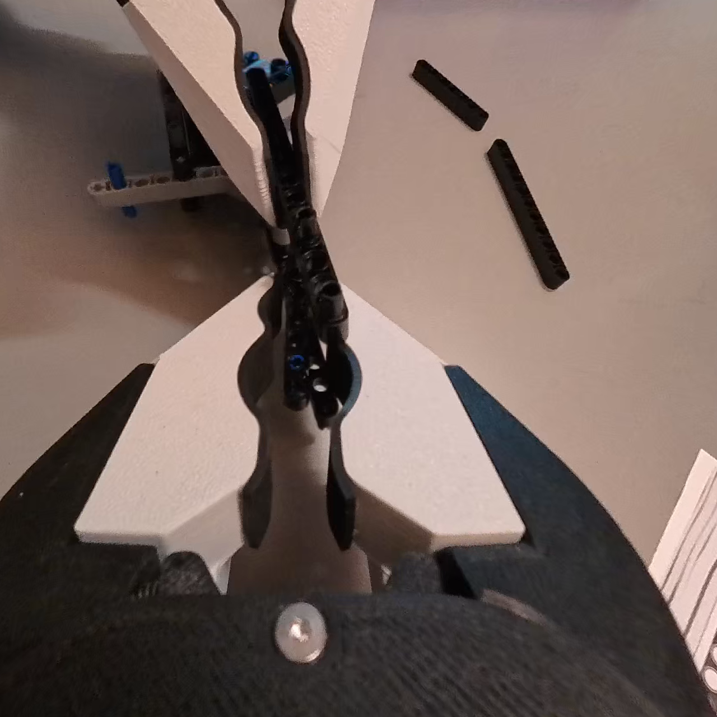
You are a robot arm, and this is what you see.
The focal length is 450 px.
The z-distance from the camera to the point at x=73, y=50 is 20.7 cm.
The depth of the point at x=675, y=399 is 20.9 cm.
From the point at x=147, y=121 to the point at x=262, y=291 it is 15.4 cm.
